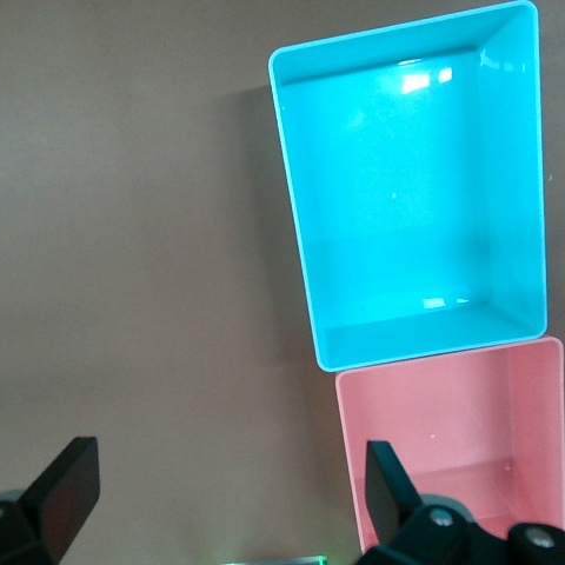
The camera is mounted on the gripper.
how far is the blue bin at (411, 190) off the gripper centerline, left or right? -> Right 183 mm
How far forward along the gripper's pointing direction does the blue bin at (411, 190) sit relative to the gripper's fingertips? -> 380 mm
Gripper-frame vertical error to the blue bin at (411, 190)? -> Up 126 mm
